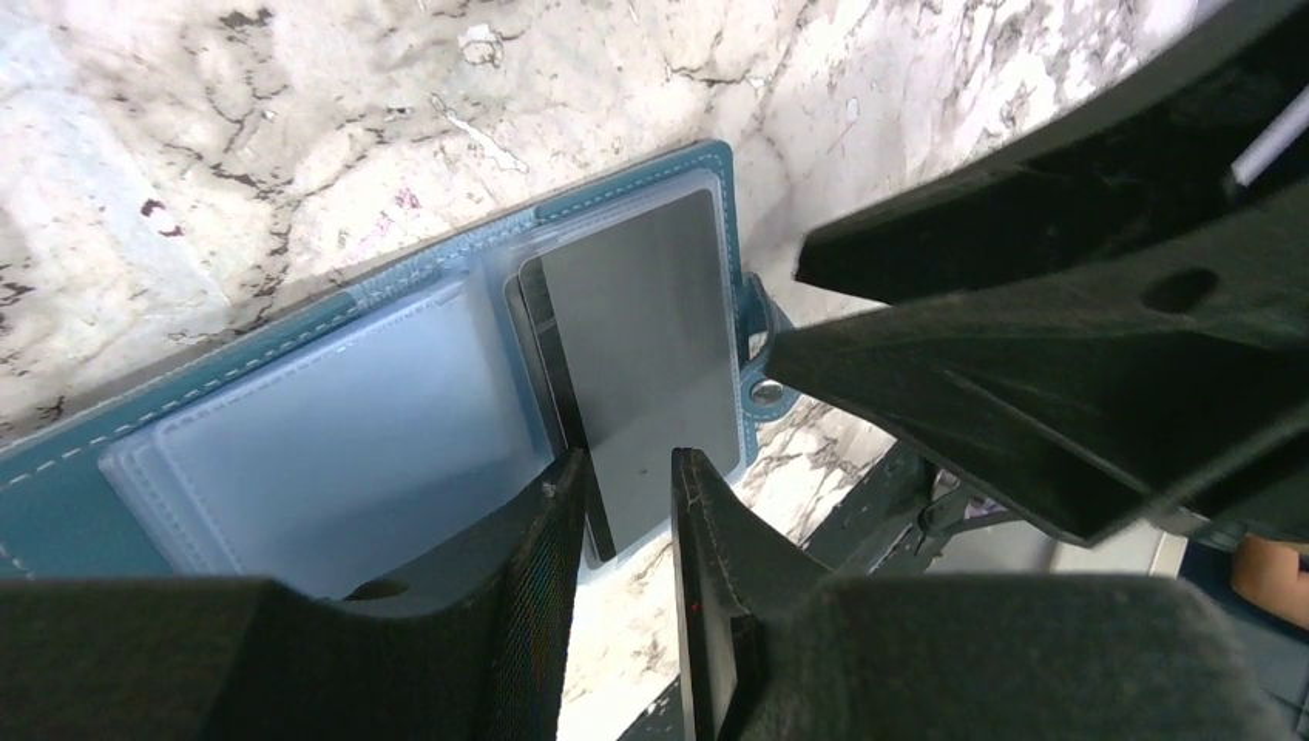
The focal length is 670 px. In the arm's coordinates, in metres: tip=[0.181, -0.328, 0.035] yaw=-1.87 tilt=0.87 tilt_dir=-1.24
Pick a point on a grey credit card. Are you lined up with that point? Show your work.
Grey credit card: pixel (649, 348)
Going straight down, the gripper lands at: (589, 440)
Offset right in the image ≈ 0.019 m
Offset up in the image ≈ 0.019 m
Image right, in the arm's axes = (cos(yaw), sin(yaw)) = (cos(-1.87), sin(-1.87)) = (-0.295, -0.956)
Image up, in the arm's axes = (-sin(yaw), cos(yaw)) = (0.956, -0.295)
Move = offset right * image right + offset up * image up = 0.019 * (-0.295, -0.956) + 0.019 * (0.956, -0.295) = (0.013, -0.024) m
Goal = tip + move = (0.181, -0.328) + (0.013, -0.024) = (0.194, -0.352) m
Length of the move = sqrt(0.013^2 + (-0.024)^2) = 0.027 m
Lined up (within 0.02 m)? 0.027 >= 0.02, so no
